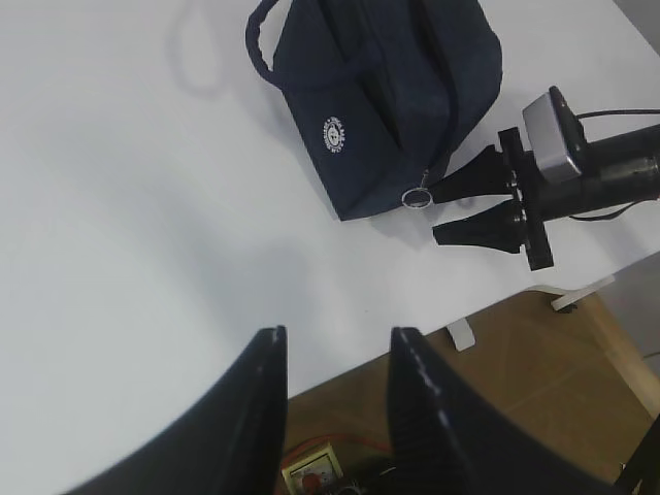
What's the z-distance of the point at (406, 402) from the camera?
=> 3.9in
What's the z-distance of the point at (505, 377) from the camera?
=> 52.0in
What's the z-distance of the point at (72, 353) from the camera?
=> 16.8in
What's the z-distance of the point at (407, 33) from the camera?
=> 16.3in
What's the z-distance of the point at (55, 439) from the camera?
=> 15.6in
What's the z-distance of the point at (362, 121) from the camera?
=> 17.5in
